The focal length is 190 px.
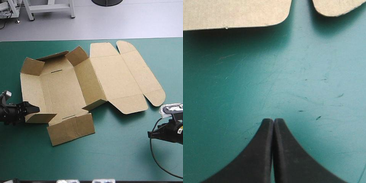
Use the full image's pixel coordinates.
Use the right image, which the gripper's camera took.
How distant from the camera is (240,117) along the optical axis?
0.674 feet

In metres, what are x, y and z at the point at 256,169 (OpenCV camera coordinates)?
(-0.006, 0.027, 0.068)

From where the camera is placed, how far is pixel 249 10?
0.182 metres

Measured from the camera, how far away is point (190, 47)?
0.226m

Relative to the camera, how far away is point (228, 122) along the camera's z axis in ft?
0.676

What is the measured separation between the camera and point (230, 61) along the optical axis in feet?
0.714

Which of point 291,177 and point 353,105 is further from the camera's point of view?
point 353,105

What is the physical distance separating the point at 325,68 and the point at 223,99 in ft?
0.386

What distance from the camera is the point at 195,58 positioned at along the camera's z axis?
0.732ft

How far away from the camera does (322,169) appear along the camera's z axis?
7.0 centimetres

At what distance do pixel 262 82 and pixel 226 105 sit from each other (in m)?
0.046

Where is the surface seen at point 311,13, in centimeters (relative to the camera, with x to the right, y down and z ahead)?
(4.3, -9.0, 21.5)

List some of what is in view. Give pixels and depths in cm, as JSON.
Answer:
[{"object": "bare teal-green cover", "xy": [321, 76], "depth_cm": 20.3}]

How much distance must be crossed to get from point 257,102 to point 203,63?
80 millimetres

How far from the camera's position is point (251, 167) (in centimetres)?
7.0

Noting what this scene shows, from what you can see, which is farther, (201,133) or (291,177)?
(201,133)

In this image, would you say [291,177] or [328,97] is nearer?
[291,177]

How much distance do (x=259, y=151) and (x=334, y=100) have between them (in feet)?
0.444
